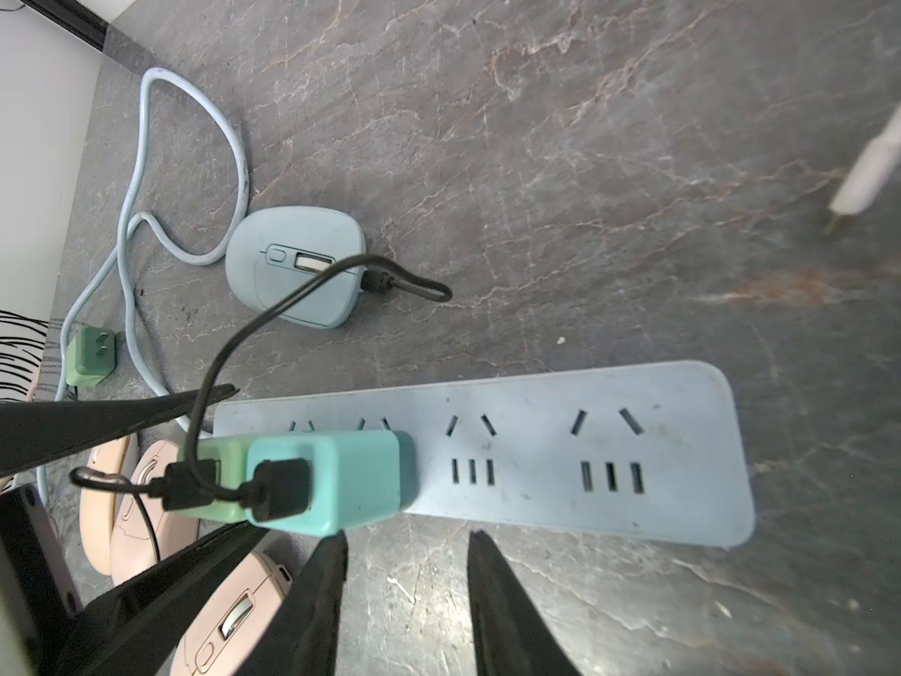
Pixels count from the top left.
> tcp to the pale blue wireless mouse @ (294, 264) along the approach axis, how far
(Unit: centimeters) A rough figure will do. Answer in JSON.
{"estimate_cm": 12}
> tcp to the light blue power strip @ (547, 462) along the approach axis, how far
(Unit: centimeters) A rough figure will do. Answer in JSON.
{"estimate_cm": 3}
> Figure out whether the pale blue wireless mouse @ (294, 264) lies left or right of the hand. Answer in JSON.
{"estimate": "left"}
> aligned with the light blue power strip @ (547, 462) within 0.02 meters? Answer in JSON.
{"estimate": false}
